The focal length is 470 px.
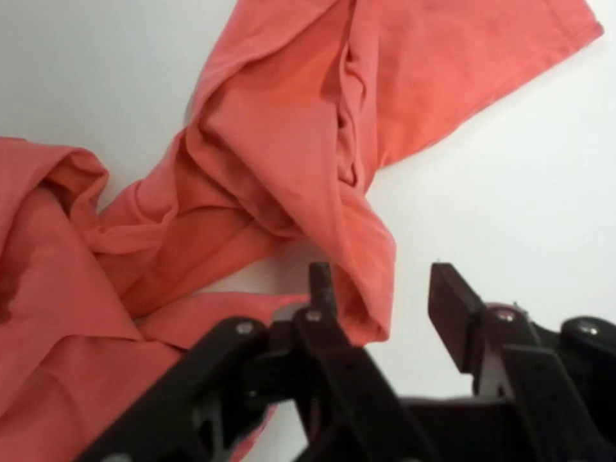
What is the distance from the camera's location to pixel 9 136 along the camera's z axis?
0.279m

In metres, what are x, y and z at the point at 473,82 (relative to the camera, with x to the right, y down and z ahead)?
(0.101, -0.091, 0.291)

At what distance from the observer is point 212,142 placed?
0.897ft

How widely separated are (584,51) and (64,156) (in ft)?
1.038

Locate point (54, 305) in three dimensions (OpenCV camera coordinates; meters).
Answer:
(-0.135, 0.040, 0.247)

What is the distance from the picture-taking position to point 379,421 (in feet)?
0.263

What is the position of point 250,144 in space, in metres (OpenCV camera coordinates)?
(-0.031, -0.046, 0.250)

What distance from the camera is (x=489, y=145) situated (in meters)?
0.298

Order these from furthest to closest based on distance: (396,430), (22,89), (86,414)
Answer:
(22,89) > (86,414) > (396,430)

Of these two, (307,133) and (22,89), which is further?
(22,89)

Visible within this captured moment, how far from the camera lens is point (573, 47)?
0.957 ft

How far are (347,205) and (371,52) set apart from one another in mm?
95

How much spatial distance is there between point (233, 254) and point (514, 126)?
0.191 m

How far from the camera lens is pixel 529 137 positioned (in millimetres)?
298

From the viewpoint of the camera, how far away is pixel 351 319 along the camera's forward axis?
9.69 inches

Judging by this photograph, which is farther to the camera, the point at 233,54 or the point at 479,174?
the point at 479,174

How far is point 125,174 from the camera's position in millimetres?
286

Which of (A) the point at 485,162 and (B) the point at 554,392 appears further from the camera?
(A) the point at 485,162

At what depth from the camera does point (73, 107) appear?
279 mm

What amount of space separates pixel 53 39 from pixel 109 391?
20.6cm

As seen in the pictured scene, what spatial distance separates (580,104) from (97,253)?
11.95 inches

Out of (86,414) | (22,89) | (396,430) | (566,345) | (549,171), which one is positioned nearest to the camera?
(396,430)

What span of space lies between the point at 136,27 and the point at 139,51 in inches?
0.55
